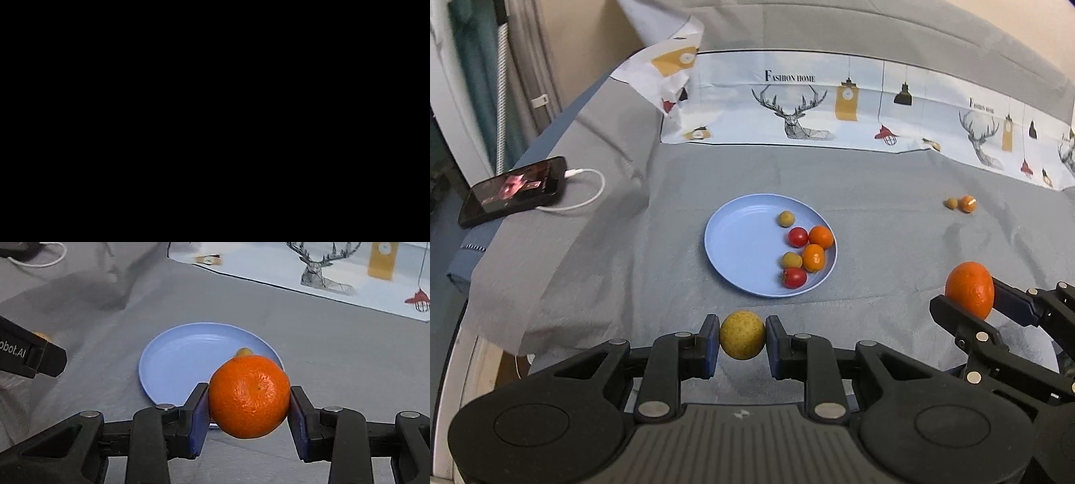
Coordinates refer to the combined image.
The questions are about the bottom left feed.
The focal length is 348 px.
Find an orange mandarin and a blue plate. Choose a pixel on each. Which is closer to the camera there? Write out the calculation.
Orange mandarin: pixel (249, 402), depth ≈ 12.3 cm
Blue plate: pixel (179, 362), depth ≈ 47.3 cm
Compare the depths: 12.3 < 47.3
Answer: orange mandarin
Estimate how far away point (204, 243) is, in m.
0.812
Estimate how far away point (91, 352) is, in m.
0.472
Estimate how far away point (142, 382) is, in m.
0.404
